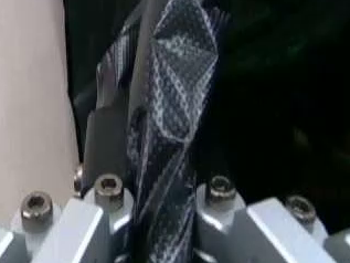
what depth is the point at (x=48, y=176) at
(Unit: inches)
16.1 inches
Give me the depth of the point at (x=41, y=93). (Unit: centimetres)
37.8 centimetres
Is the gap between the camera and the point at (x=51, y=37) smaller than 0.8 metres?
yes
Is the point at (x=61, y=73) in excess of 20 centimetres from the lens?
yes
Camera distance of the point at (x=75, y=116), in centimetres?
33.8 centimetres
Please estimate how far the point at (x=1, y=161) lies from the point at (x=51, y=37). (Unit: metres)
0.119 metres
